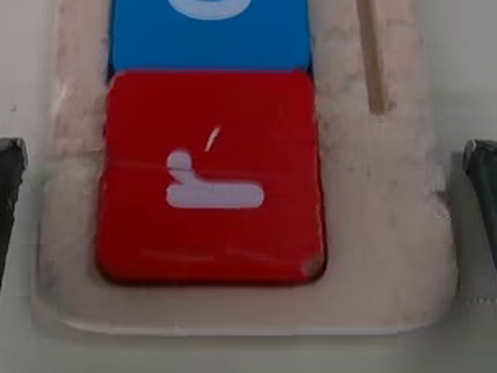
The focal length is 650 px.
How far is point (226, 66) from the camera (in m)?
0.101
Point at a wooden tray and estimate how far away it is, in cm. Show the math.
Pixel: (332, 31)
Edges: (56, 26), (416, 26)
Apparent size = 416 - 56 = 360 px
Actual size ≈ 6.2 cm
Depth = focal length * actual size / apparent size = 650 * 6.2 / 360 = 11.2 cm
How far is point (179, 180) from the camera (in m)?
0.094
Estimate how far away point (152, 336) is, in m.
0.093
